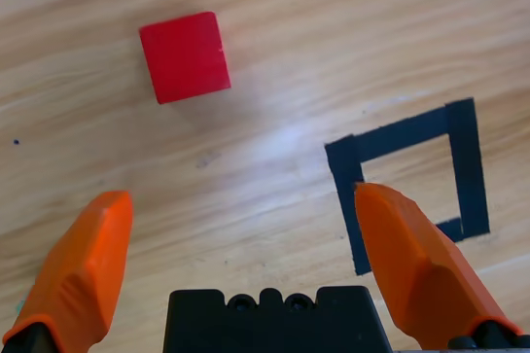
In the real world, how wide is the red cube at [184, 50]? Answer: Approximately 39 millimetres.
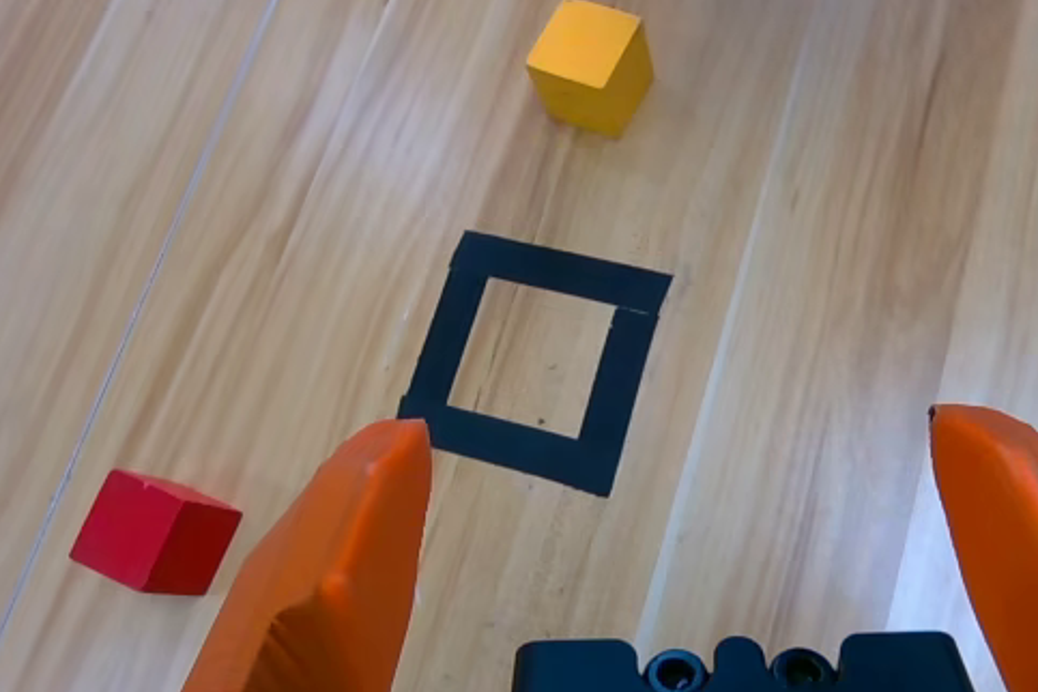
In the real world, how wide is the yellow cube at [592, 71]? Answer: Approximately 55 millimetres.
